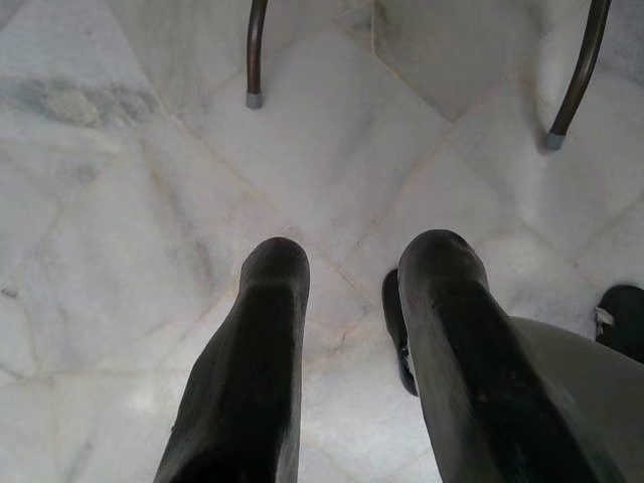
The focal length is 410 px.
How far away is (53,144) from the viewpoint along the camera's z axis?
2.283 ft

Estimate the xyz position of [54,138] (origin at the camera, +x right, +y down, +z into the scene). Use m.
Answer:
(-0.452, -0.171, 0.696)

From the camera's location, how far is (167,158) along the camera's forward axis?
669 millimetres

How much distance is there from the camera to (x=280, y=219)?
0.644 metres

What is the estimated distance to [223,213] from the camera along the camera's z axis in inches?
25.78

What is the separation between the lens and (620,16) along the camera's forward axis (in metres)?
0.603

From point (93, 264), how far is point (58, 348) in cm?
15.2

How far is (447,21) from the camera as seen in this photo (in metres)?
0.625

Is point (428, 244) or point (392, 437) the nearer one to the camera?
point (428, 244)

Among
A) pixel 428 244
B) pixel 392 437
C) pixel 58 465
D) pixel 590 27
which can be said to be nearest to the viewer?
pixel 428 244

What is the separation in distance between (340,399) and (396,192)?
1.054 feet

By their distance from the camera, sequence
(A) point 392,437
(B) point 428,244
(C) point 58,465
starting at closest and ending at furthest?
(B) point 428,244, (A) point 392,437, (C) point 58,465

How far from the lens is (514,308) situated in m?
0.608

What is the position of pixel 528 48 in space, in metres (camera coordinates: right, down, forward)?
(0.296, -0.281, 0.612)

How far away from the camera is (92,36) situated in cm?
69.1

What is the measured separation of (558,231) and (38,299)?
0.826 meters

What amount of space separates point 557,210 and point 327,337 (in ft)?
1.258

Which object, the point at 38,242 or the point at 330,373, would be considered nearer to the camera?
the point at 330,373

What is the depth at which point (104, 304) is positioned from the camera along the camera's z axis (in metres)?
0.680

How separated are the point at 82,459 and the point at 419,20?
34.47 inches

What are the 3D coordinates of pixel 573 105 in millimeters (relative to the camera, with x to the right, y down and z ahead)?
(319, -176, 542)

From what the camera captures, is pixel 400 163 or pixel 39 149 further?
pixel 39 149

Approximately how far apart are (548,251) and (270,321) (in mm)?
631
